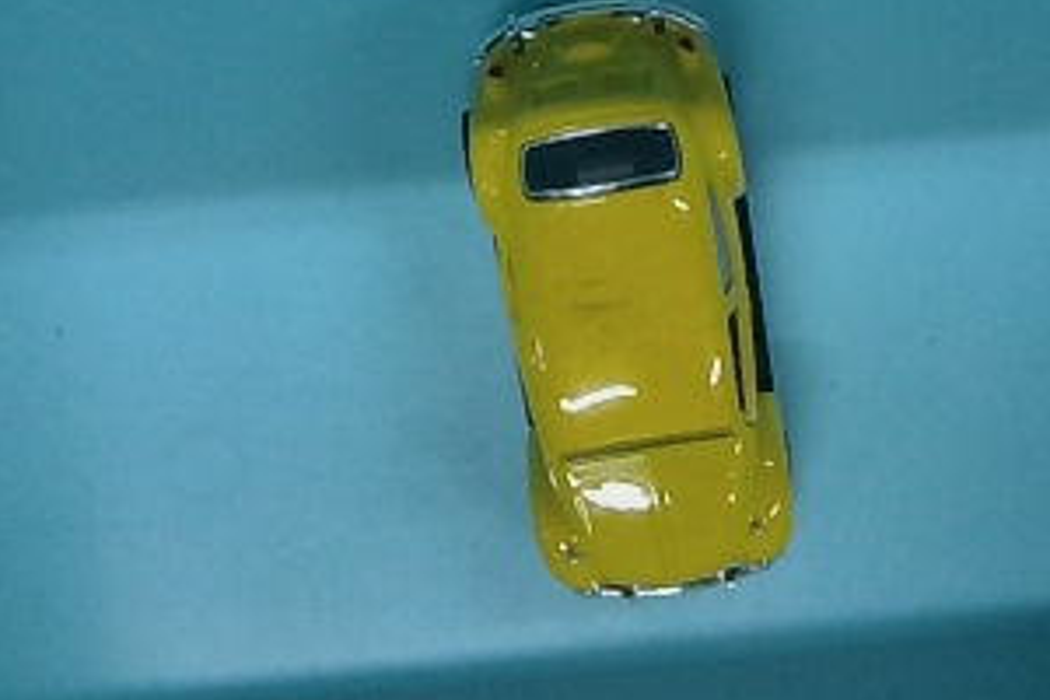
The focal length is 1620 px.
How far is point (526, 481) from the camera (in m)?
0.282
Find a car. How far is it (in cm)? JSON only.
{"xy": [596, 131], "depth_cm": 25.0}
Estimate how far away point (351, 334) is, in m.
0.295
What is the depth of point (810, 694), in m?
0.317
